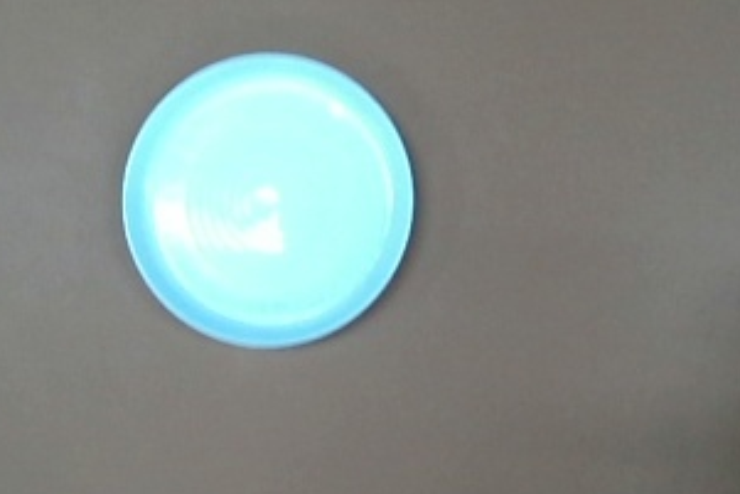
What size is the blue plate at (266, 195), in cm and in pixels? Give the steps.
Physical size ≈ 18.7 cm
Opposite edges: (267, 55), (267, 347)
Size in the image = 347 − 55 = 292 px
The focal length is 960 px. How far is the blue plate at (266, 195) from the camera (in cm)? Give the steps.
Depth = focal length × physical size ÷ size in the image = 960 × 18.7 ÷ 292 = 61.5 cm
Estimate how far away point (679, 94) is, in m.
0.618
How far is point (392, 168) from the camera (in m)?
0.608
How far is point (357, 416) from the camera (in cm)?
61.5
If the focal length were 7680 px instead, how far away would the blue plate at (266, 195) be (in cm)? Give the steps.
Depth = focal length × physical size ÷ size in the image = 7680 × 18.7 ÷ 292 = 491.8 cm
